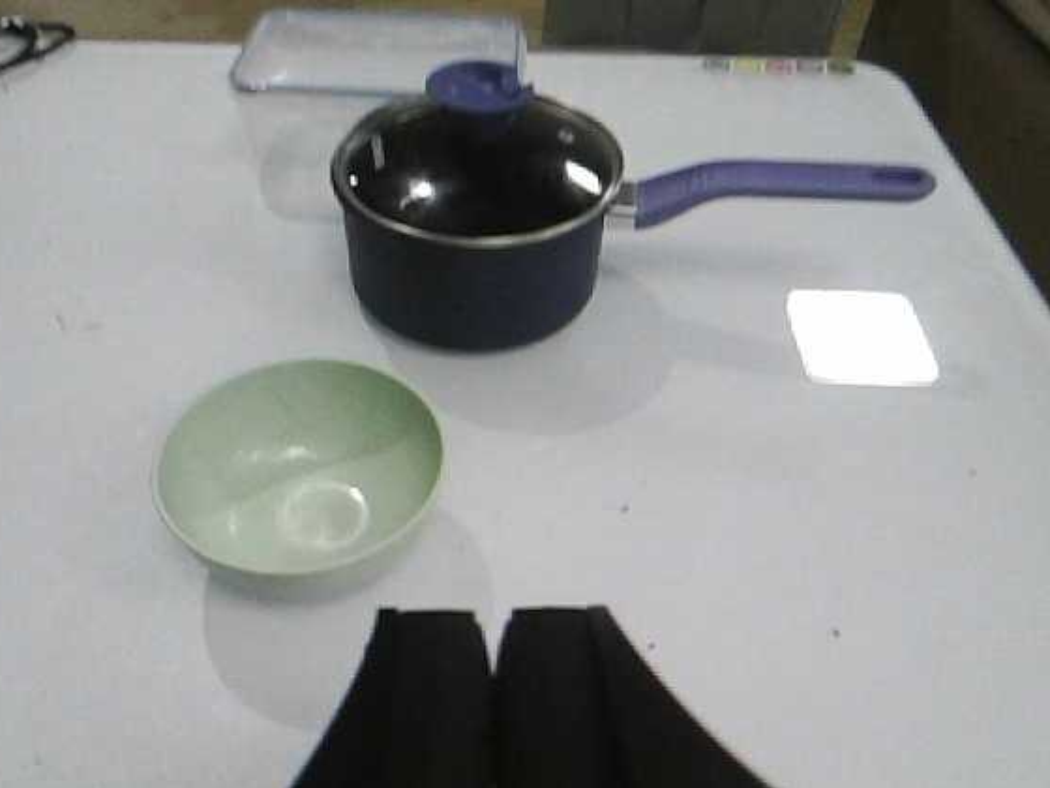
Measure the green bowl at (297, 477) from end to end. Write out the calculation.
True size ≈ 13.3 cm
Opposite edges: (154, 477), (440, 467)
Apparent size = √((440 − 154)² + (477 − 467)²) = 286 px
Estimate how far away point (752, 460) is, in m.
0.515
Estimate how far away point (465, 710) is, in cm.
9.3
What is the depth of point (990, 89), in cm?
132.0
